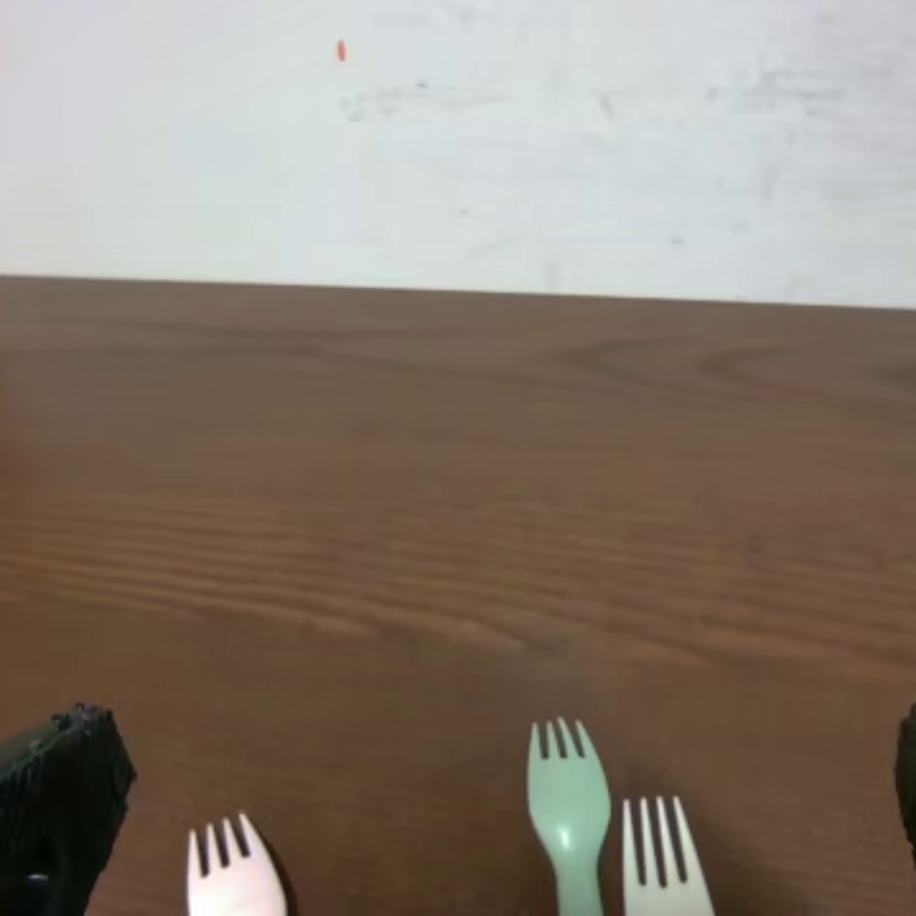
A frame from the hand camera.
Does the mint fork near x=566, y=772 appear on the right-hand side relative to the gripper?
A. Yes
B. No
A

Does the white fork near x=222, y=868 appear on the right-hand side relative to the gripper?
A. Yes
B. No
B

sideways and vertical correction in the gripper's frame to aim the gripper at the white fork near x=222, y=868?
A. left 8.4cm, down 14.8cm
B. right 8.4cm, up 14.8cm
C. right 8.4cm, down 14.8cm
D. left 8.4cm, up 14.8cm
A

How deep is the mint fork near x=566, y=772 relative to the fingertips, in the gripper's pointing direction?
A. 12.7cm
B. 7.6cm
A

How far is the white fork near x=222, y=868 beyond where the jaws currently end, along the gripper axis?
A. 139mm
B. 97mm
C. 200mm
B

